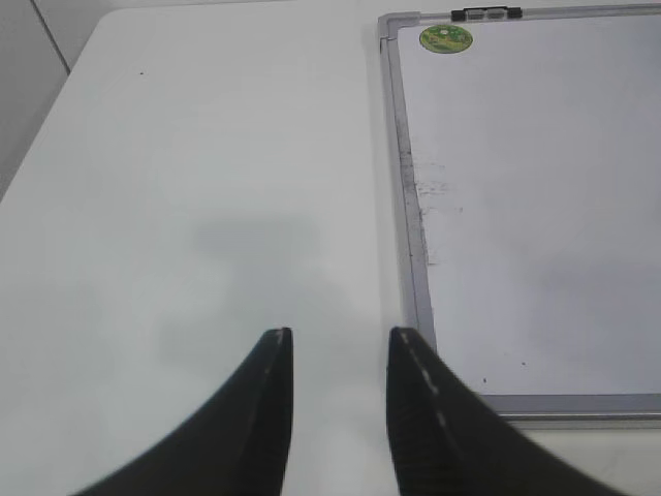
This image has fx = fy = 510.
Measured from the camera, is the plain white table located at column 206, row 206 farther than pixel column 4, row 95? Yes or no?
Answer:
no
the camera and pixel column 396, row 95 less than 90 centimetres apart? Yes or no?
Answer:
yes
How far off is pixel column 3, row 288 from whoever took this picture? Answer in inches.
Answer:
It's roughly 15.2 inches from the lens.
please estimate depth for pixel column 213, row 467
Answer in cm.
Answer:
It's 6.6 centimetres away.
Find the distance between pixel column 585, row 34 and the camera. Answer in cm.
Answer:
Roughly 54.5 centimetres.
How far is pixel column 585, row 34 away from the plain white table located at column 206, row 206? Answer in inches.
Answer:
Close to 17.1 inches.
